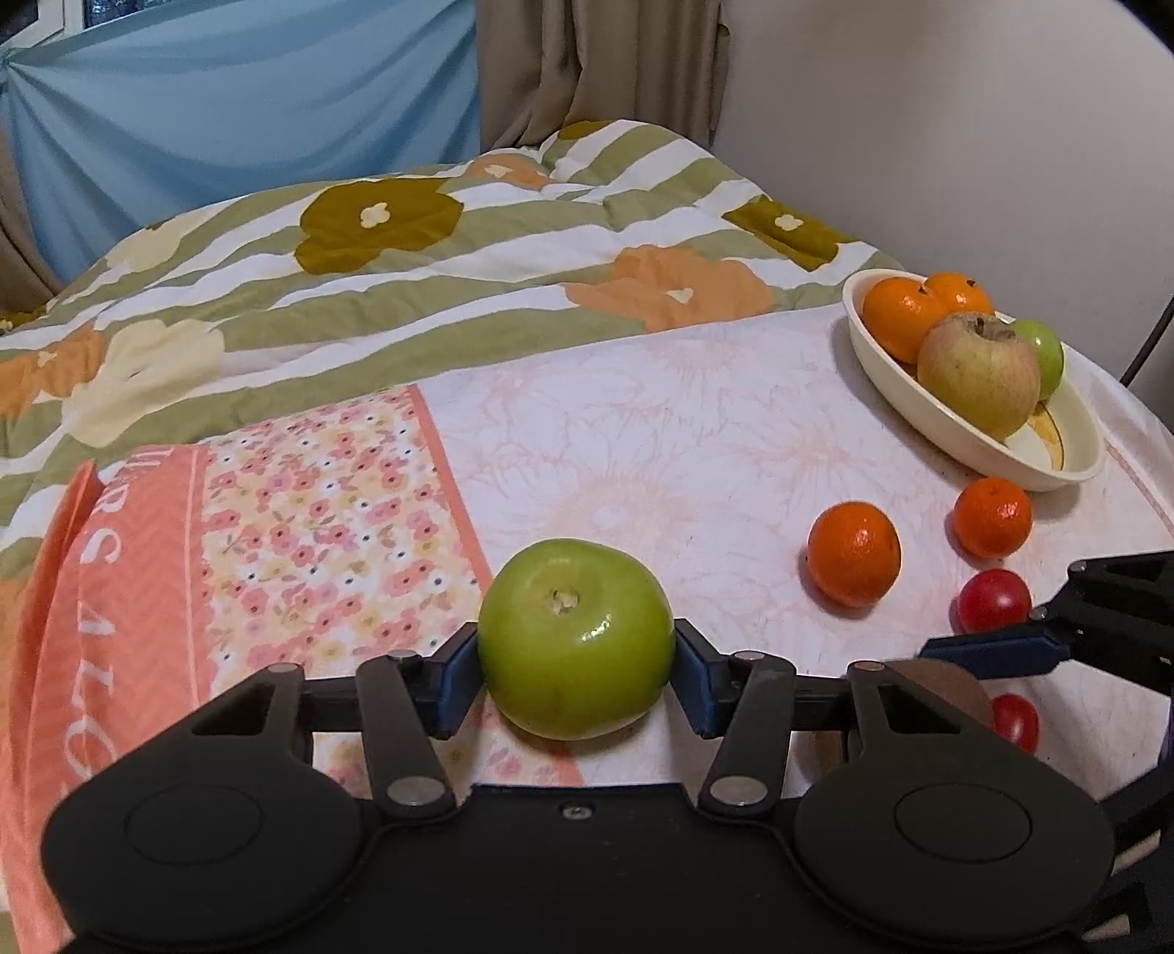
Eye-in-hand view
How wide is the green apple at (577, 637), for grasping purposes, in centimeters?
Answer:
I'd say 4.9 cm.
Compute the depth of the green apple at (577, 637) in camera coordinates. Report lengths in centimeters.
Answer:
Close to 12.5 cm.
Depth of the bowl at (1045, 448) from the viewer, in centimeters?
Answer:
Its depth is about 25.2 cm.
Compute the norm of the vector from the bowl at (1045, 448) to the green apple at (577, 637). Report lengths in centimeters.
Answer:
Approximately 33.1 cm.
